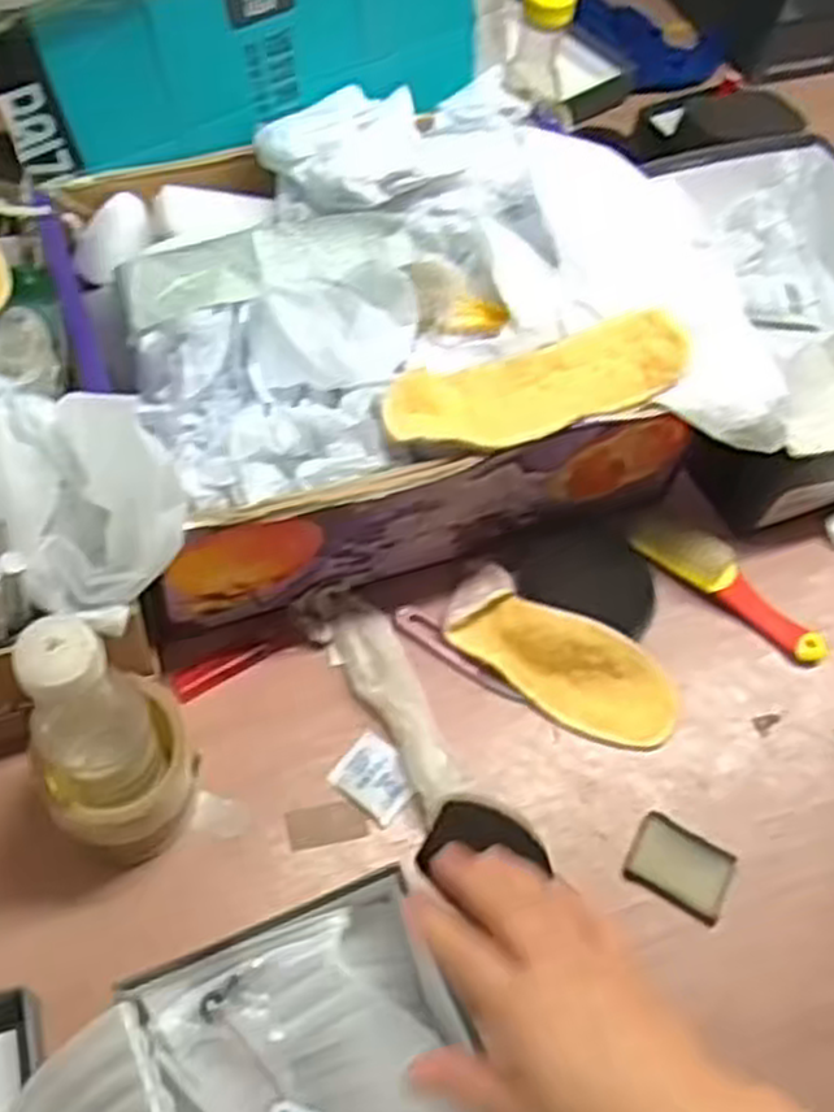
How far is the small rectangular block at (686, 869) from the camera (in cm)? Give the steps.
Edge pixels: (633, 838), (728, 893)
Actual span ~ 6.8 cm
Span in pixels = sqrt((728 - 633)**2 + (893 - 838)**2) = 110 px
Focal length ~ 1020 px
Depth = focal length * actual span / span in pixels = 1020 * 6.8 / 110 = 63.1 cm
